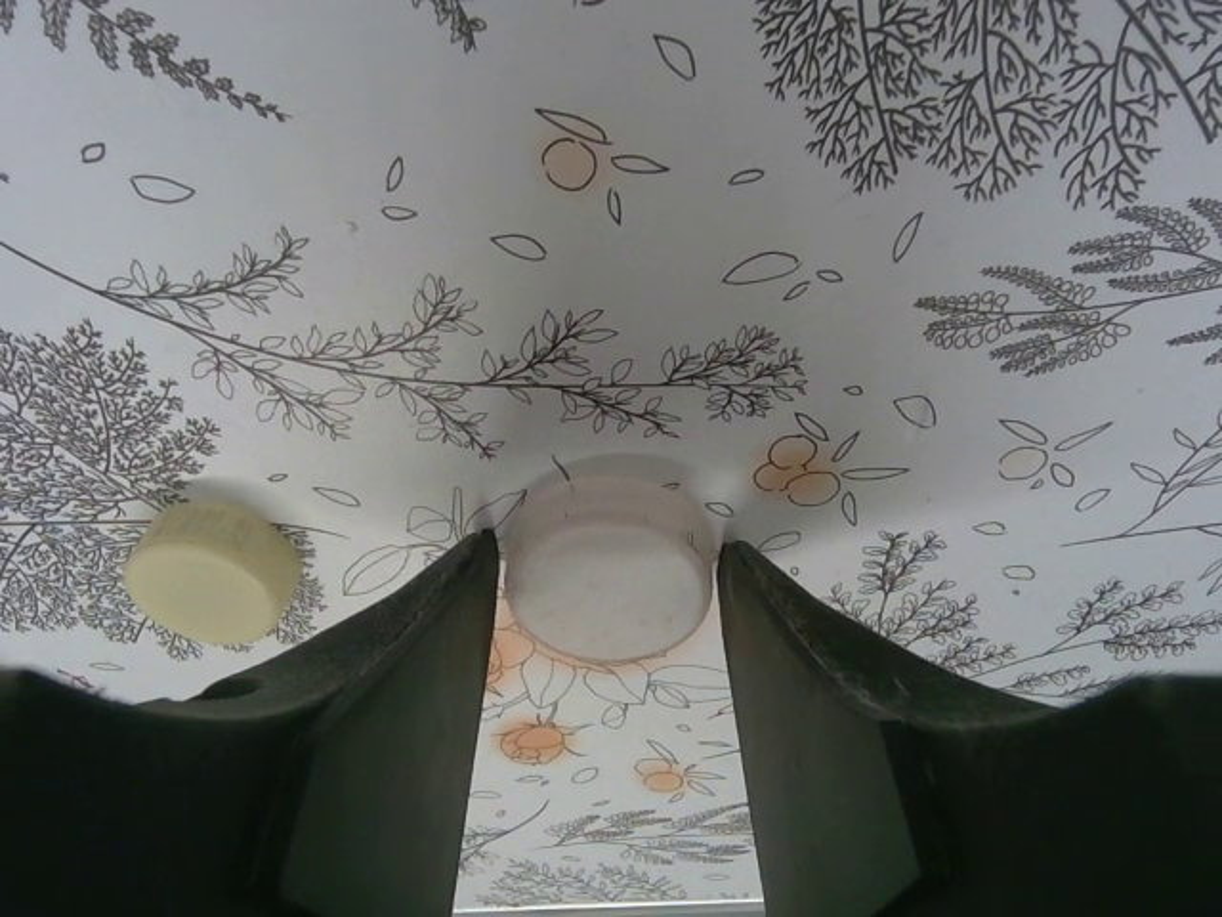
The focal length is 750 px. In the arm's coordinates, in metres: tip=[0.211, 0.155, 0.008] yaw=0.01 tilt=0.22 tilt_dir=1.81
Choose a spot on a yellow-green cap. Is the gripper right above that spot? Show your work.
Yellow-green cap: at (210, 570)
Spot straight below the gripper: (605, 552)
Error right in the image ≈ -0.074 m
Error up in the image ≈ 0.003 m
Image right, in the arm's axes = (cos(yaw), sin(yaw)) = (cos(0.01), sin(0.01)) = (1.000, 0.010)
Image up, in the arm's axes = (-sin(yaw), cos(yaw)) = (-0.010, 1.000)
Move = error right * image right + error up * image up = -0.074 * (1.000, 0.010) + 0.003 * (-0.010, 1.000) = (-0.074, 0.002) m
Target = tip + move = (0.211, 0.155) + (-0.074, 0.002) = (0.137, 0.157) m
Length of the move = sqrt((-0.074)^2 + 0.002^2) = 0.074 m
Lined up (within 0.02 m)? 0.074 >= 0.02, so no
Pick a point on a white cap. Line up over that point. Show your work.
White cap: at (611, 574)
Spot straight below the gripper: (605, 552)
Error right in the image ≈ 0.002 m
Error up in the image ≈ 0.003 m
Image right, in the arm's axes = (cos(yaw), sin(yaw)) = (cos(0.01), sin(0.01)) = (1.000, 0.010)
Image up, in the arm's axes = (-sin(yaw), cos(yaw)) = (-0.010, 1.000)
Move = error right * image right + error up * image up = 0.002 * (1.000, 0.010) + 0.003 * (-0.010, 1.000) = (0.002, 0.003) m
Target = tip + move = (0.211, 0.155) + (0.002, 0.003) = (0.213, 0.158) m
Length of the move = sqrt(0.002^2 + 0.003^2) = 0.004 m
Lined up before the move (within 0.02 m)? 0.004 < 0.02, so yes
